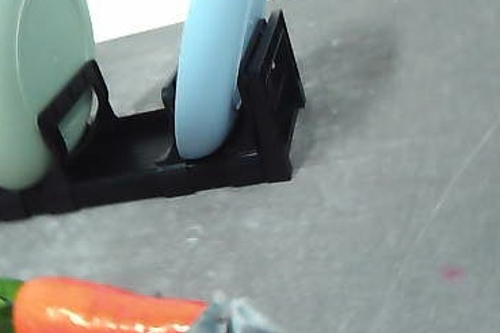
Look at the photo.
<question>You're trying to reach the carrot near (49, 316). Move left or right?</question>
<answer>Left.</answer>
<question>Distance the end effector must still advance to draw level with the carrot near (49, 316)? I need it in metres. Roughly is fine.</question>
<answer>Approx. 0.15 m.</answer>
<question>The green plate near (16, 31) — how much sideways and how much up or down to line up? I need it in metres. Roughly is fine.</question>
<answer>Left: 0.14 m; up: 0.03 m.</answer>
<question>How far is the carrot near (49, 316) from the tool's pointing line, up or down, in the wrist camera image? I need it in metres. Roughly is fine.</question>
<answer>Down: 0.10 m.</answer>
